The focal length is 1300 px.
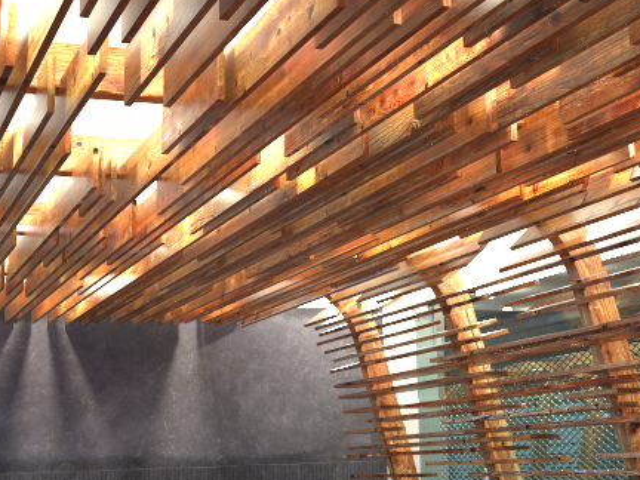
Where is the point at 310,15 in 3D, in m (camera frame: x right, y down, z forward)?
(-0.03, -0.64, 3.67)

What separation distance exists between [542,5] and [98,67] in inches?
55.7

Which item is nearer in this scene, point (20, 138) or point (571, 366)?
point (20, 138)

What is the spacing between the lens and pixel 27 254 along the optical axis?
753 centimetres

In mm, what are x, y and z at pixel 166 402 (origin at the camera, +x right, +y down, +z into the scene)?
(-1277, 1350, 11183)

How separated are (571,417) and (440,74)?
566cm

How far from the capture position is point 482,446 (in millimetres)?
8557

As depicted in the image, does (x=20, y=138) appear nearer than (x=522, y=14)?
No

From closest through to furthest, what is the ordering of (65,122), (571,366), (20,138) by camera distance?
(65,122)
(20,138)
(571,366)

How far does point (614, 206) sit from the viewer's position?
620cm

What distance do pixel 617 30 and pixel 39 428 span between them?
26.4ft

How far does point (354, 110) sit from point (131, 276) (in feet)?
14.1

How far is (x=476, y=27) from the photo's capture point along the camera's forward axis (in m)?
3.75

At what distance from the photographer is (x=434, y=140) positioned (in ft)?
16.4

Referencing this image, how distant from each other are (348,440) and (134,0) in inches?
334

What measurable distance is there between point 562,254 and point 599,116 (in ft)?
7.82

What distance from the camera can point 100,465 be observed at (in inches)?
430

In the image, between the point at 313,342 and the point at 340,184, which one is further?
the point at 313,342

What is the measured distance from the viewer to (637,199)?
6.00 m

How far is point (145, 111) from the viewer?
6.92 metres

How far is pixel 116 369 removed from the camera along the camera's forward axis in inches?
437

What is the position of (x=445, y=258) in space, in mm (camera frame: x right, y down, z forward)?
(756, 109, 7818)

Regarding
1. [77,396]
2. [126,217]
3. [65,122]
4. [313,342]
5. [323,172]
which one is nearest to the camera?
[65,122]
